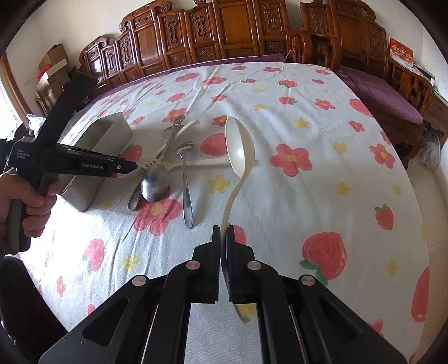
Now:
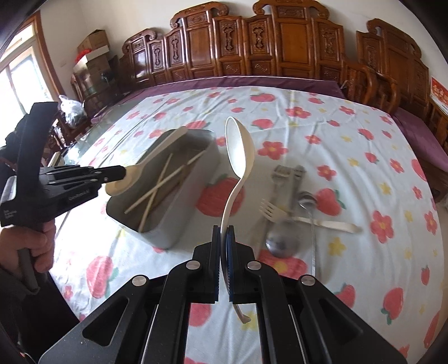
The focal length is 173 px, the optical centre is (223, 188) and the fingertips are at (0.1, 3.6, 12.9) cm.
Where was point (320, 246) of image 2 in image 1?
[197, 185]
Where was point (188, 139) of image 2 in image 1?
[103, 124]
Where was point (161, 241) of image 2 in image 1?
[78, 202]
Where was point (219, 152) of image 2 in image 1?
[130, 129]
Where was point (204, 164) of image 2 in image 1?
[110, 139]
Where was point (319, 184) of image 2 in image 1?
[211, 131]
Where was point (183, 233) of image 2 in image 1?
[97, 192]
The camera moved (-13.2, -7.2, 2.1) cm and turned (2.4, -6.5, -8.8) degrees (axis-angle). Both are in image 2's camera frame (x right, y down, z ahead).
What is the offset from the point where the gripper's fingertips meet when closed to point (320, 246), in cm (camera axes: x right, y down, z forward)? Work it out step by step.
Same point in image 1: (197, 185)
Lens distortion: too large to triangulate
Depth ≈ 18.9 cm
Right of the camera ≈ 12.6 cm
Down from the camera ≈ 7.4 cm
Offset = (right, down, depth) − fingertips = (12.6, 7.4, 18.9) − (0.1, 3.6, 12.9) = (12.5, 3.8, 6.0) cm
If I closed now, would that point be between the fingertips? no
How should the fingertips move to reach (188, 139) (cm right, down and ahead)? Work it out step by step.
Same point in image 1: (103, 124)
Lens distortion: too large to triangulate
Depth ≈ 33.1 cm
Right of the camera ≈ -6.9 cm
Down from the camera ≈ -9.9 cm
Offset = (right, down, depth) − fingertips = (-6.9, -9.9, 33.1) − (0.1, 3.6, 12.9) = (-7.0, -13.5, 20.2) cm
If I closed now, would that point be between the fingertips? no
